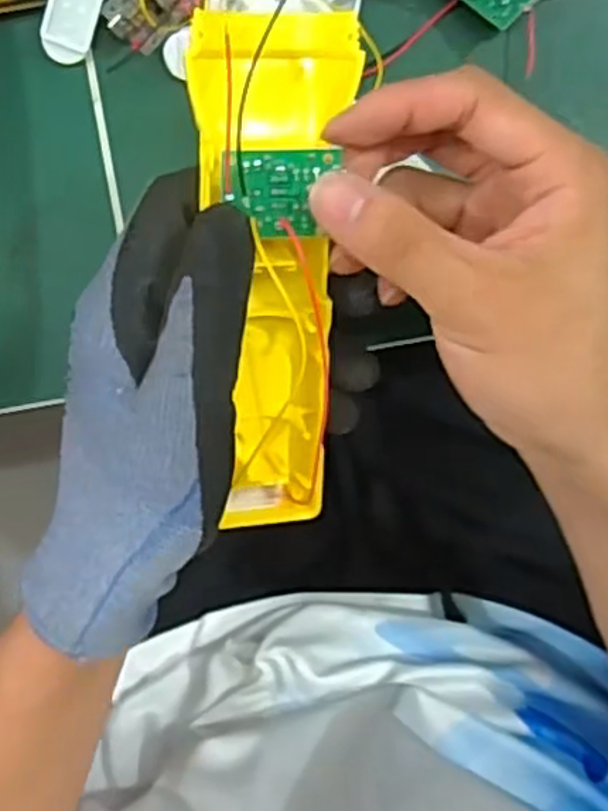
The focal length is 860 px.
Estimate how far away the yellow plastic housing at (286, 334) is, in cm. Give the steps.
Opposite edges: (273, 15), (273, 524)
Actual size: about 16.1 cm
Size in pixels = 524 - 15 = 509 px
Distance = focal length * actual size / size in pixels = 860 * 16.1 / 509 = 27.2 cm
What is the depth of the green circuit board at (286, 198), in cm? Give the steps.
Opposite edges: (223, 167), (339, 167)
Actual size: about 3.4 cm
Size in pixels = 339 - 223 = 116 px
Distance = focal length * actual size / size in pixels = 860 * 3.4 / 116 = 25.2 cm
